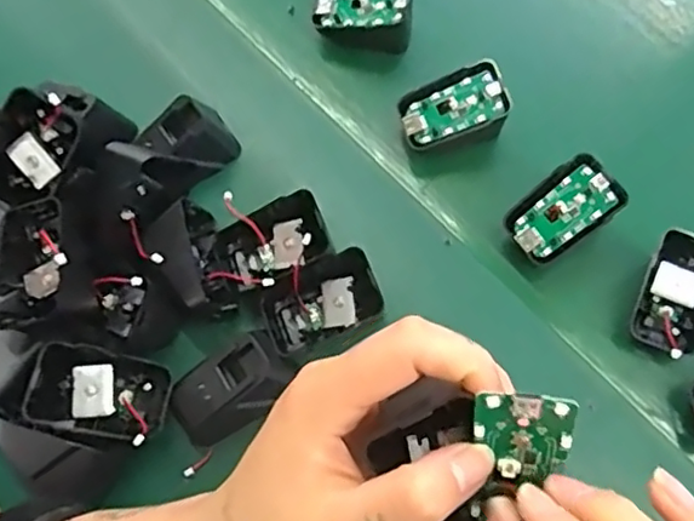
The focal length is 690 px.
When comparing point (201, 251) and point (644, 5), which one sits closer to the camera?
point (201, 251)

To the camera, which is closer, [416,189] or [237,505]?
[237,505]

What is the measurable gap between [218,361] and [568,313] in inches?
8.39

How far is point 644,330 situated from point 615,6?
257 millimetres

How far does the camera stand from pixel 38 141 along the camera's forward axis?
42.1 centimetres

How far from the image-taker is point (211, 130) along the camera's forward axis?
0.430 m

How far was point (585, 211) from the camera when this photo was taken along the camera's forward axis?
409 millimetres

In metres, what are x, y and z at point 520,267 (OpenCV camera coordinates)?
(0.111, 0.004, 0.433)

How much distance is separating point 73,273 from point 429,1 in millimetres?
347

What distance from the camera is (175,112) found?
0.439m

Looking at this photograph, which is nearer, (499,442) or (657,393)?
(499,442)

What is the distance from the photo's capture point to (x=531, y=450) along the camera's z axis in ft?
0.728

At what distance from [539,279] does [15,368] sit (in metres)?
0.308

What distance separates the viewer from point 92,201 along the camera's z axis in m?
0.406

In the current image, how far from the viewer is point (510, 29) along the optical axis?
534mm

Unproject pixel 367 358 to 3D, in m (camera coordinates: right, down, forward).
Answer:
(0.007, 0.032, 0.227)

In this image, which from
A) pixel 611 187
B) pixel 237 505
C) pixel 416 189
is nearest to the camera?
pixel 237 505

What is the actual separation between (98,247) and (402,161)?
0.659ft

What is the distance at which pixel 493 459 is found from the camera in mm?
224

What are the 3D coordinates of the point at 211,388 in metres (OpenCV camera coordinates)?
(-0.074, 0.071, 0.388)

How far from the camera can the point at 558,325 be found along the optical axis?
1.369 ft

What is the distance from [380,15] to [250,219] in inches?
6.66

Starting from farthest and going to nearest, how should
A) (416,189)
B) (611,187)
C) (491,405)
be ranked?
(416,189)
(611,187)
(491,405)
